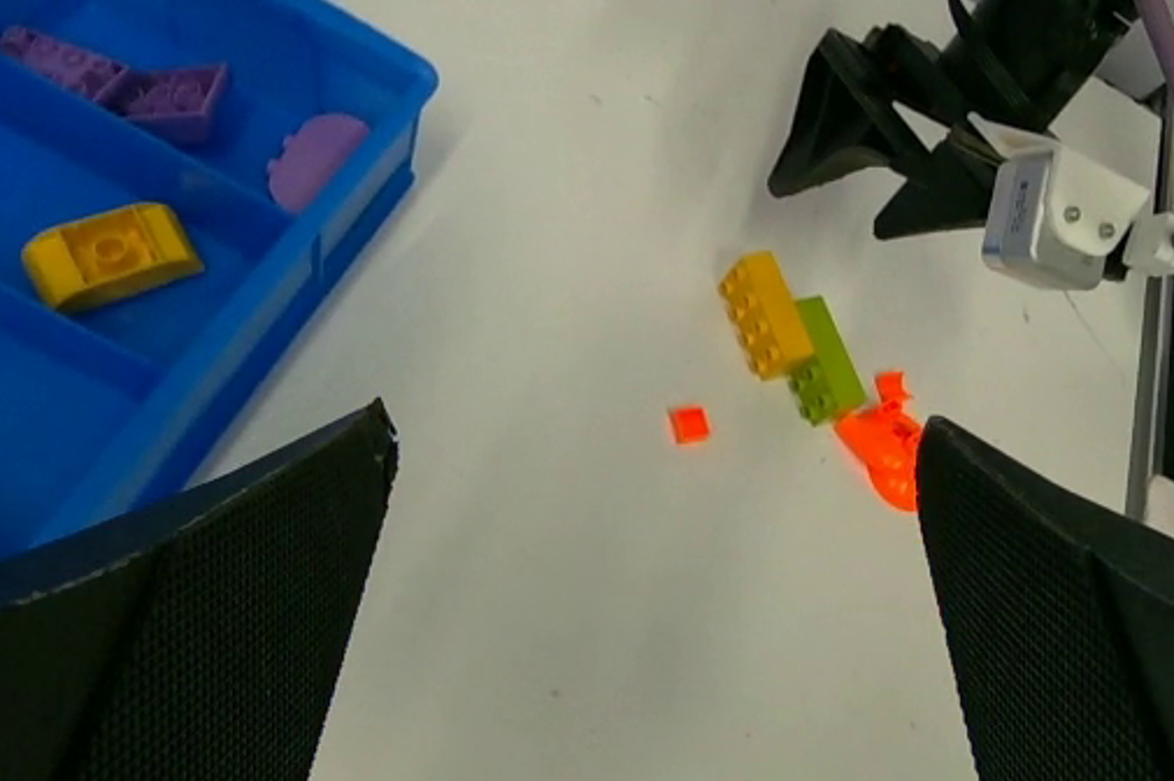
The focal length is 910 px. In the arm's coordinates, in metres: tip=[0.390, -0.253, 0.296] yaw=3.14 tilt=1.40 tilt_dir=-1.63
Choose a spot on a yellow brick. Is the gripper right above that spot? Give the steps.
Yellow brick: pixel (108, 252)
Where the gripper would land: (459, 672)
Error right in the picture ≈ -0.174 m
Error up in the picture ≈ 0.159 m
Picture right, in the arm's axes = (cos(yaw), sin(yaw)) = (cos(3.14), sin(3.14)) = (-1.000, 0.002)
Picture up, in the arm's axes = (-sin(yaw), cos(yaw)) = (-0.002, -1.000)
Move = error right × picture right + error up × picture up = -0.174 × (-1.000, 0.002) + 0.159 × (-0.002, -1.000) = (0.174, -0.159) m
Target = tip + move = (0.390, -0.253) + (0.174, -0.159) = (0.564, -0.412) m
Distance to move = √(0.174² + (-0.159)²) = 0.236 m
Lined up (within 0.02 m)? 0.236 ≥ 0.02, so no
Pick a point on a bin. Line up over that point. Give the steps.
Bin: pixel (319, 289)
Where the gripper would land: (459, 672)
Error right in the picture ≈ -0.087 m
Error up in the picture ≈ 0.160 m
Picture right, in the arm's axes = (cos(yaw), sin(yaw)) = (cos(3.14), sin(3.14)) = (-1.000, 0.002)
Picture up, in the arm's axes = (-sin(yaw), cos(yaw)) = (-0.002, -1.000)
Move = error right × picture right + error up × picture up = -0.087 × (-1.000, 0.002) + 0.160 × (-0.002, -1.000) = (0.087, -0.160) m
Target = tip + move = (0.390, -0.253) + (0.087, -0.160) = (0.477, -0.413) m
Distance to move = √(0.087² + (-0.160)²) = 0.182 m
Already lined up (within 0.02 m)? 0.182 ≥ 0.02, so no
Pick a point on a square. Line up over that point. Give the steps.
Square: pixel (684, 424)
Where the gripper would land: (459, 672)
Error right in the picture ≈ 0.097 m
Error up in the picture ≈ 0.125 m
Picture right, in the arm's axes = (cos(yaw), sin(yaw)) = (cos(3.14), sin(3.14)) = (-1.000, 0.002)
Picture up, in the arm's axes = (-sin(yaw), cos(yaw)) = (-0.002, -1.000)
Move = error right × picture right + error up × picture up = 0.097 × (-1.000, 0.002) + 0.125 × (-0.002, -1.000) = (-0.097, -0.125) m
Target = tip + move = (0.390, -0.253) + (-0.097, -0.125) = (0.293, -0.378) m
Distance to move = √((-0.097)² + (-0.125)²) = 0.158 m
Already lined up (within 0.02 m)? 0.158 ≥ 0.02, so no
